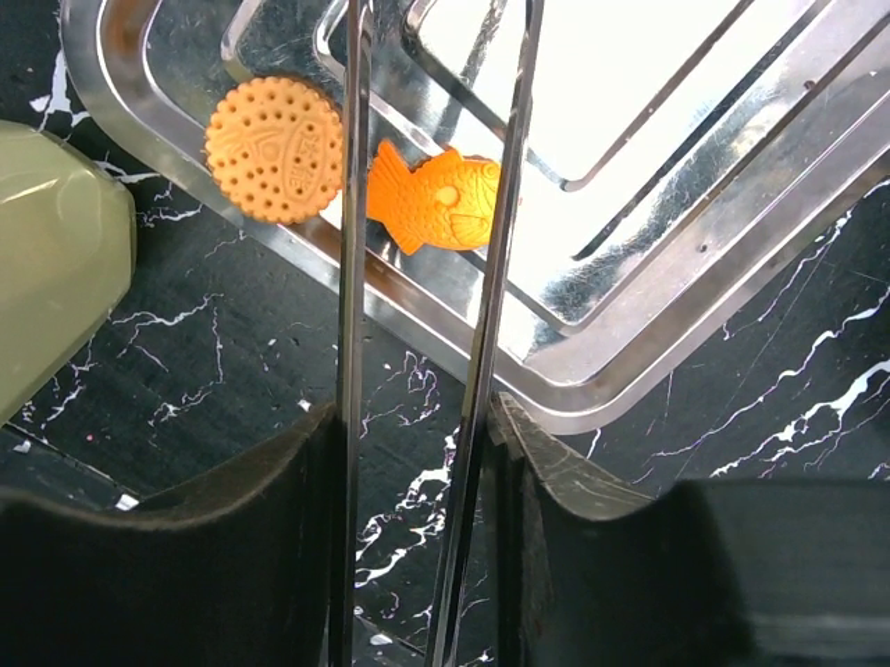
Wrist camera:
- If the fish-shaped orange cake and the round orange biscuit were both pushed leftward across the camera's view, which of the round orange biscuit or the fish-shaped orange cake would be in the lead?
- the round orange biscuit
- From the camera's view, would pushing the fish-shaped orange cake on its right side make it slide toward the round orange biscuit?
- yes
